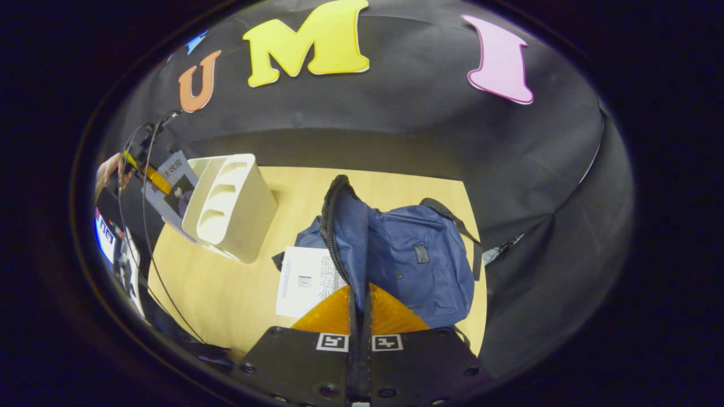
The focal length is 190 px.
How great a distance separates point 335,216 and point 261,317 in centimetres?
40.7

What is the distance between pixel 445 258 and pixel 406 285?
112 millimetres

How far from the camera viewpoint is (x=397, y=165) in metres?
0.55

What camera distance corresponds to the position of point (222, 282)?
1.291 ft

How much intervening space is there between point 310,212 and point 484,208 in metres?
0.60

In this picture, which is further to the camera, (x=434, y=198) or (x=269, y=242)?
(x=434, y=198)

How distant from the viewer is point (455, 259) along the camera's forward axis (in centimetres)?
35.7

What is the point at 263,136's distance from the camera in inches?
19.16

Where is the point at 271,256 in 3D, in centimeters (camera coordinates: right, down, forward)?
(-22.5, 10.5, 44.0)

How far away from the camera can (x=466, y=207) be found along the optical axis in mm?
514

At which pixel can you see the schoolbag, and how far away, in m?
(418, 260), 0.375 m

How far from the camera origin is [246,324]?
0.33 meters

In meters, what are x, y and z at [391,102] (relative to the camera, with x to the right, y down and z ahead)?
(0.078, -0.309, 0.341)

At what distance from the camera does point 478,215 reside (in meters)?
0.59

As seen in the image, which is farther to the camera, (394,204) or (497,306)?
(497,306)

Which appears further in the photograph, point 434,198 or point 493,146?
point 434,198

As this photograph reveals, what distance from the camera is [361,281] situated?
0.13 metres

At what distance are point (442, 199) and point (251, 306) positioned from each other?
640 millimetres
